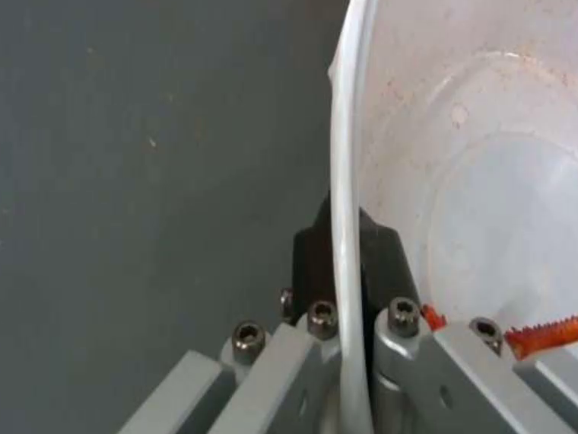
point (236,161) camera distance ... 159 mm
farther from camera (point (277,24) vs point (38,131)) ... Point (277,24)
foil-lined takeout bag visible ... No
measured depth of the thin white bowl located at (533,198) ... 168 mm
